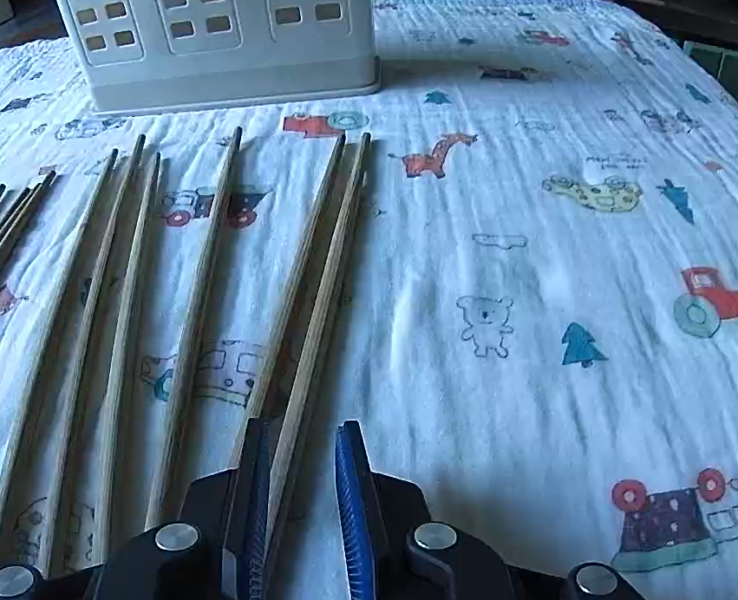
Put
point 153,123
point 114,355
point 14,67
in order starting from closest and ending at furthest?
point 114,355 → point 153,123 → point 14,67

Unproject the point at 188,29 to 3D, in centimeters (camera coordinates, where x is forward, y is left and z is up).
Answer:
(26.7, 9.9, 15.7)

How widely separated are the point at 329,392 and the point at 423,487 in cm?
4.2

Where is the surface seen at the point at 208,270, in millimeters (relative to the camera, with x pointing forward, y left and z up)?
(197, 61, 12)

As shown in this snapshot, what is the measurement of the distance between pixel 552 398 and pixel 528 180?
0.379 ft

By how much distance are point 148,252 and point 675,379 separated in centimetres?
20.8

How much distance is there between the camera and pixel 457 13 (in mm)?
417

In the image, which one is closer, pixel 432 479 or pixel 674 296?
pixel 432 479

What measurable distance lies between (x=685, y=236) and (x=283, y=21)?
9.24 inches

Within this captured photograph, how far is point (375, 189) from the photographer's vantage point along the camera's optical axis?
23.2 centimetres

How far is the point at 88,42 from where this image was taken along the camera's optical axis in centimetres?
27.3

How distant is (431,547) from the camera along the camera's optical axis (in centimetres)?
7.6

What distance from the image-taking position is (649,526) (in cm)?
12.8

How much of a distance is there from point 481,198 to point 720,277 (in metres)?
0.112

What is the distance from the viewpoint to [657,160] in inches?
9.95

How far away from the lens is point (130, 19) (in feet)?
0.855

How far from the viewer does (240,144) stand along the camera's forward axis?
0.848 ft

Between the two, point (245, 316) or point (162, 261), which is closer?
point (245, 316)

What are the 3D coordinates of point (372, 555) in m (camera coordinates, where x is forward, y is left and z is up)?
(0.076, -0.001, -0.039)

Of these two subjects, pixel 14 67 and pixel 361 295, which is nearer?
pixel 361 295

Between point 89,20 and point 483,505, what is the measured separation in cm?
32.6

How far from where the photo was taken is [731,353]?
0.548ft

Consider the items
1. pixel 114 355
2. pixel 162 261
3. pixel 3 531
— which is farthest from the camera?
pixel 162 261
